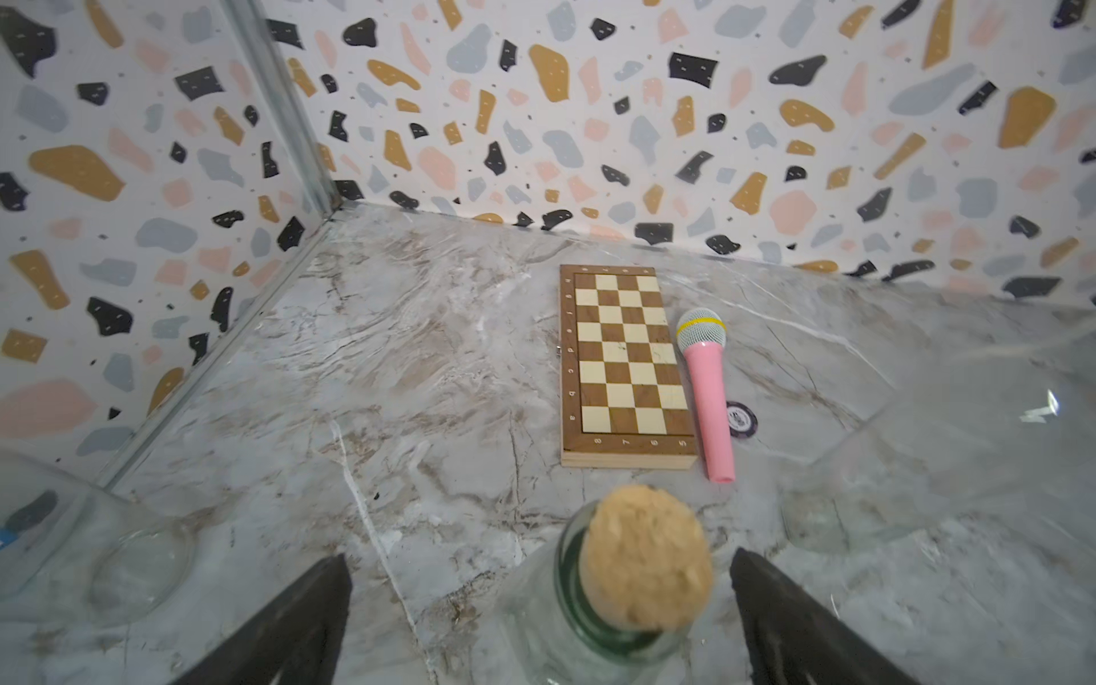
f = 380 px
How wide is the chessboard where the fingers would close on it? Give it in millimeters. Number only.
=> 118
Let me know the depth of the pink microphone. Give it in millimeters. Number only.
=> 400
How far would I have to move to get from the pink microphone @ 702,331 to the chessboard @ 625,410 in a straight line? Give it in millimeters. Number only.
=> 120
